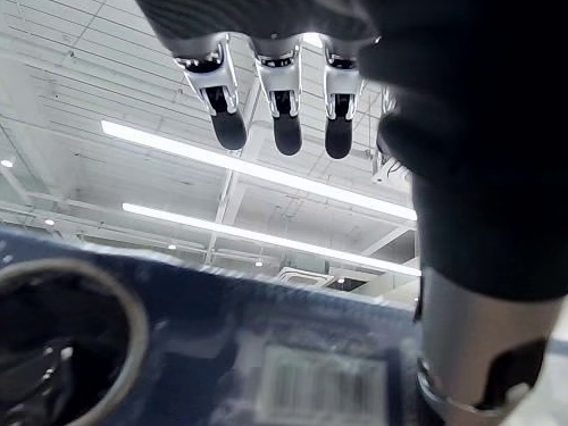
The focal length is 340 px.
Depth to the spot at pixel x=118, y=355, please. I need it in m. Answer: 0.102 metres
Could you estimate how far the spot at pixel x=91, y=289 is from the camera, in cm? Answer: 10.8 centimetres
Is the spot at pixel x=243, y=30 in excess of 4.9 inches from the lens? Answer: no
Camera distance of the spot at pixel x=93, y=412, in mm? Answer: 92 millimetres
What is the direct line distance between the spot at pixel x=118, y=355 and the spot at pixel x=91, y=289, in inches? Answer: 0.8 inches
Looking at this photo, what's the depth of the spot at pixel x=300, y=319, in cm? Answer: 11.6 centimetres
